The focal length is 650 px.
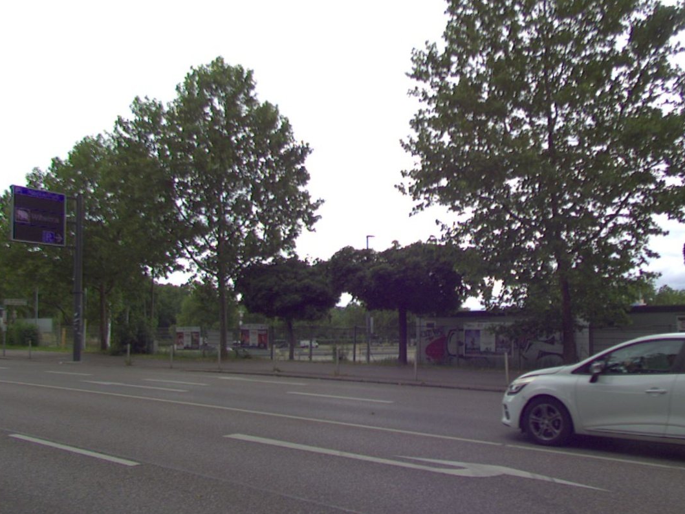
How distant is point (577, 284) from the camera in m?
19.4

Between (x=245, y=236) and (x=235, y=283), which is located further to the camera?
(x=245, y=236)

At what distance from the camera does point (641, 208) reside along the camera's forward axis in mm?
17165

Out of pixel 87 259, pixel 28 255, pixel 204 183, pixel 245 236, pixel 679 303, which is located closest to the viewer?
pixel 679 303

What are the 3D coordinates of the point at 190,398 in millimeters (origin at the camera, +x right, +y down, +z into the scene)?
(-2981, 2718, 12827)

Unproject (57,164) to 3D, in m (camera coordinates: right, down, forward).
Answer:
(-16.00, -4.99, 38.23)

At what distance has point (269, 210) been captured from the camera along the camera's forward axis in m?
29.7

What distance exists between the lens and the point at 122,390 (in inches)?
577

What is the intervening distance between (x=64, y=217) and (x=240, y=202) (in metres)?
8.01

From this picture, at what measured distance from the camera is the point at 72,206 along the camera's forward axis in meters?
35.8

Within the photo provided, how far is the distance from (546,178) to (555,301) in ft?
16.4

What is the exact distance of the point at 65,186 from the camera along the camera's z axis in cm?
3158

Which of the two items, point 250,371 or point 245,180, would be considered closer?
point 250,371

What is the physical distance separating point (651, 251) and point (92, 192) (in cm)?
2853

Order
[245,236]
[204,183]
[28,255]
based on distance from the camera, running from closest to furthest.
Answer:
[204,183]
[245,236]
[28,255]

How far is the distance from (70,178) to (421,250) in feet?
66.1

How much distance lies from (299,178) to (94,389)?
63.6ft

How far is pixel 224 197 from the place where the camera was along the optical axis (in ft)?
94.9

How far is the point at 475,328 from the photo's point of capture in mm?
23112

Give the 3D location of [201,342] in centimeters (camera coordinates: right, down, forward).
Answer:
(-713, 427, 3321)

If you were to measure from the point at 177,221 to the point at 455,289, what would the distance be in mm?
14163

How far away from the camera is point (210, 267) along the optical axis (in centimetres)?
2934

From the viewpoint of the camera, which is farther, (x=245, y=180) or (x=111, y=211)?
(x=111, y=211)
